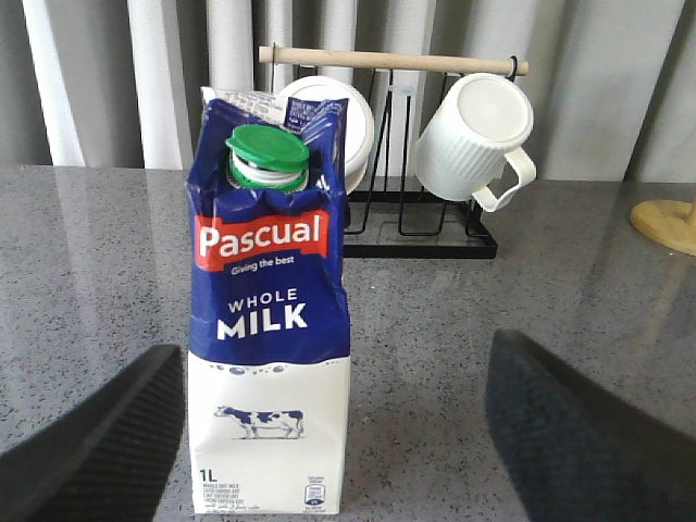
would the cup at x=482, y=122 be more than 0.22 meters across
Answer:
No
